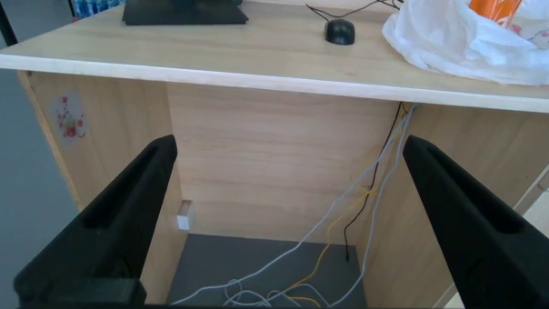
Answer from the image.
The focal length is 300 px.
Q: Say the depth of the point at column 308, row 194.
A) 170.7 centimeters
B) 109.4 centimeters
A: B
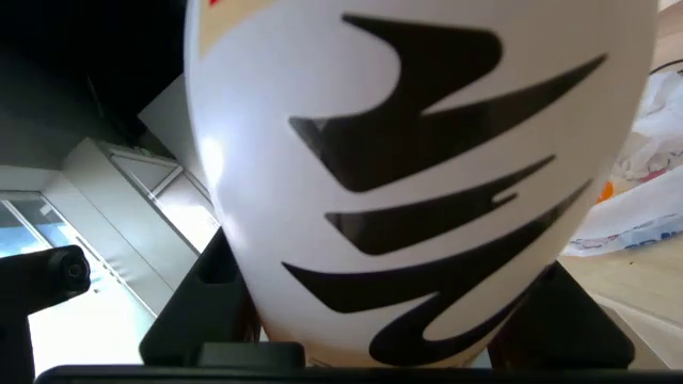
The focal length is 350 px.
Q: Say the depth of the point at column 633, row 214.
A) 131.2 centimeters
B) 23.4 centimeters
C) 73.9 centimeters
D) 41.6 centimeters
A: D
